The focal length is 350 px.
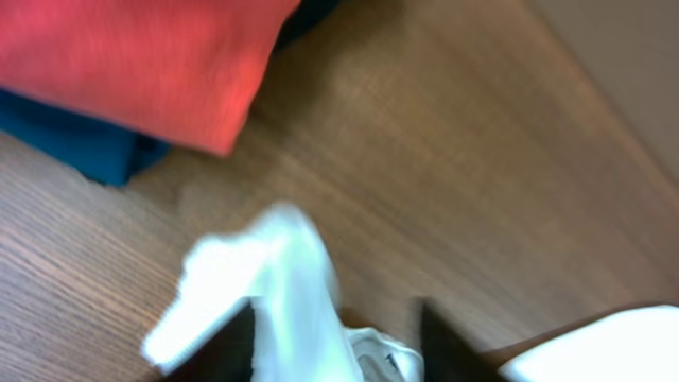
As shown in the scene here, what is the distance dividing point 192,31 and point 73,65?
0.035 m

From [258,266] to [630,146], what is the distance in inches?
15.05

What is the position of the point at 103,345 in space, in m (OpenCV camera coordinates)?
(-0.125, 0.081, 0.180)

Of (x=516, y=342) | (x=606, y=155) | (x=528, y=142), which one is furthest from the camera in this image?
(x=606, y=155)

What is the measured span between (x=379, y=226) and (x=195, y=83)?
0.157m

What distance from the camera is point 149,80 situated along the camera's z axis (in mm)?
111

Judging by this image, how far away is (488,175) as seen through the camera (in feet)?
0.914

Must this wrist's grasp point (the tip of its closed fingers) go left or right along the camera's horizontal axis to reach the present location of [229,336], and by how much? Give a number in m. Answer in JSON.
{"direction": "left", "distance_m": 0.021}

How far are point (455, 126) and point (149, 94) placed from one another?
221mm

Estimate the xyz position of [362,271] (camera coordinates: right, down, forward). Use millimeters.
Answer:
(15, 54, 234)

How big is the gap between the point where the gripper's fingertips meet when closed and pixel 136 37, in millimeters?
100

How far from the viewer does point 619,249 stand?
0.329 m

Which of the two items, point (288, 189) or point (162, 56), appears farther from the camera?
point (288, 189)

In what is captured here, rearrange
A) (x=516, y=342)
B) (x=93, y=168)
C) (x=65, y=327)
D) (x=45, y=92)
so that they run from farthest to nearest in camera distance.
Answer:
1. (x=516, y=342)
2. (x=65, y=327)
3. (x=93, y=168)
4. (x=45, y=92)

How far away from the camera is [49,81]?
0.098m

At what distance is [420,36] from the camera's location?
266 millimetres

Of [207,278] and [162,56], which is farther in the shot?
[207,278]

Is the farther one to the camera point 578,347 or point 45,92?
point 578,347

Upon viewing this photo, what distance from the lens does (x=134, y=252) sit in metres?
0.188

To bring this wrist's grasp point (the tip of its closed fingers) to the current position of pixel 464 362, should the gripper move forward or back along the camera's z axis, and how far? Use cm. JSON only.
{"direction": "back", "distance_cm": 3.4}

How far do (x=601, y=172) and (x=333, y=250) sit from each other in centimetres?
28.0

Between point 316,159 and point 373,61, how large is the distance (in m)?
0.087

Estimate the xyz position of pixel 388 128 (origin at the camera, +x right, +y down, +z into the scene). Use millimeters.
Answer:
(36, -46, 249)

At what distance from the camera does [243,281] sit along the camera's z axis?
20.1cm

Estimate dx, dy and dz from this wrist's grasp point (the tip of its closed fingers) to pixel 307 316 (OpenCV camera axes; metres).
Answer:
(-0.019, 0.042, 0.113)

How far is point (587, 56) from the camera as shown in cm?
31.2

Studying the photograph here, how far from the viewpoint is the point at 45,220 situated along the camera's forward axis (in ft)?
0.574
